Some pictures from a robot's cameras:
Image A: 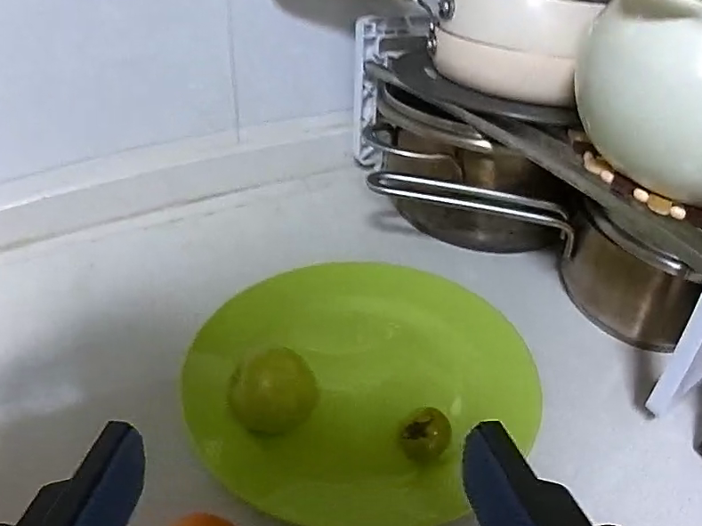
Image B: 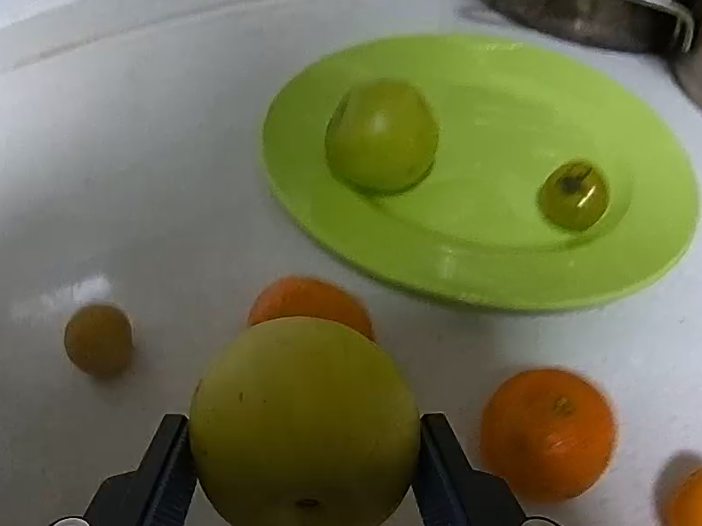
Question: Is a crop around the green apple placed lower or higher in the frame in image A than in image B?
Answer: Lower.

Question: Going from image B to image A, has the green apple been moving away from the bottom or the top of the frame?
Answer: The top.

